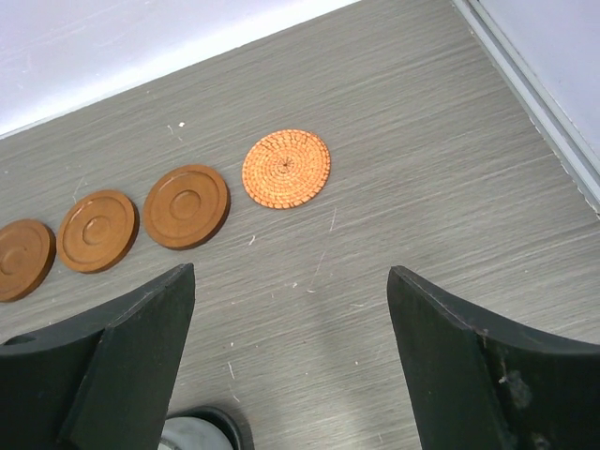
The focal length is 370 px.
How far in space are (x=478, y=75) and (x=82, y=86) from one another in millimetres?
554

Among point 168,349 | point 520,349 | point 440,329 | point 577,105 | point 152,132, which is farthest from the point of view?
point 152,132

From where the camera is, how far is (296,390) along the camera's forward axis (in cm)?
33.9

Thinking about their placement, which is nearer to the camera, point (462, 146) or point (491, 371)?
point (491, 371)

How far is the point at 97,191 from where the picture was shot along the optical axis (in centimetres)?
47.3

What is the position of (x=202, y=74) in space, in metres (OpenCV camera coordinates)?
(-0.133, -0.224, 0.530)

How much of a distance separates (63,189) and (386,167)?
1.418ft

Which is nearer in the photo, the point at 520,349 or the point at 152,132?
the point at 520,349

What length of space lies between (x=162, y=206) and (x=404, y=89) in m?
0.33

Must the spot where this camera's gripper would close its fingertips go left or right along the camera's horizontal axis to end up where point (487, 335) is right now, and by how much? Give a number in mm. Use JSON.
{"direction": "right", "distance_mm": 43}

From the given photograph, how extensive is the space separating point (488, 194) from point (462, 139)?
7.2 centimetres

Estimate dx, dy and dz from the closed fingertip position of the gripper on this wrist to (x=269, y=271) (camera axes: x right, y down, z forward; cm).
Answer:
(-2.5, 2.7, 24.2)

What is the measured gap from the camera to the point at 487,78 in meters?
0.42

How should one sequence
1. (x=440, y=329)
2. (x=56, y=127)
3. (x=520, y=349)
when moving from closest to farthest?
(x=520, y=349) → (x=440, y=329) → (x=56, y=127)

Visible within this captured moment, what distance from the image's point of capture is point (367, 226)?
0.39 meters

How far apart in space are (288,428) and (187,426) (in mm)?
91

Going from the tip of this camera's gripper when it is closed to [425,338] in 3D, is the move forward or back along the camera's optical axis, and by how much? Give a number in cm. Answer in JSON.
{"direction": "back", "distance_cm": 4.2}

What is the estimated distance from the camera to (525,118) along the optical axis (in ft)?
1.29

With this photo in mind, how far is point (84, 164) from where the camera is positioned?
1.682ft

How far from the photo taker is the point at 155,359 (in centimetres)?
10.9

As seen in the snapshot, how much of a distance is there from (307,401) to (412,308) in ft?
0.83

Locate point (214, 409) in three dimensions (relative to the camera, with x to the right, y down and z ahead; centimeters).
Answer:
(-7.2, 16.1, 32.7)

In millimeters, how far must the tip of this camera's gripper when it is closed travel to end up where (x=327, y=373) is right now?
225

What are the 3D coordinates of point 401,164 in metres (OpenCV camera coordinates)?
(0.118, -0.071, 0.405)

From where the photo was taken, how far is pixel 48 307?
1.427 ft

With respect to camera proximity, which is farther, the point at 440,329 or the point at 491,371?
the point at 440,329

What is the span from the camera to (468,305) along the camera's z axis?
0.328 feet
